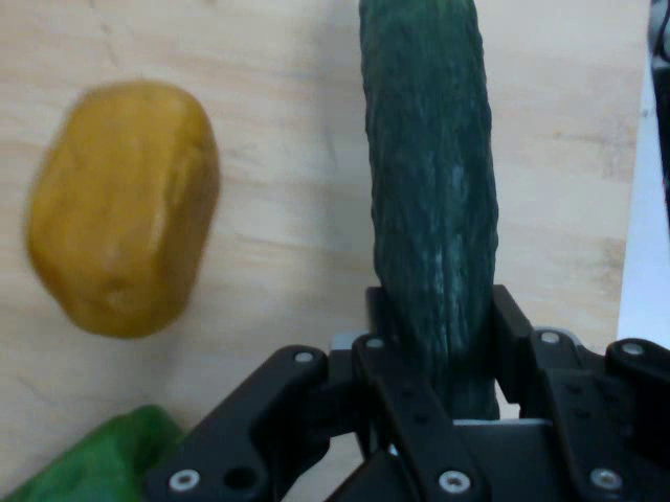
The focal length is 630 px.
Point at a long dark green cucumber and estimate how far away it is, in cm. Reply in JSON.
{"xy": [428, 188], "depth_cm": 16.9}
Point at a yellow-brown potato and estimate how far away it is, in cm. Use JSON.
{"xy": [124, 207], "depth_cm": 19.7}
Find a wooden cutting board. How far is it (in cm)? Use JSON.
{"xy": [283, 272], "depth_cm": 23.2}
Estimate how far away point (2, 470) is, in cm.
21.9
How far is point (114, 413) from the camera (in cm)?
22.1
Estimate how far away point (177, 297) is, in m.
0.221
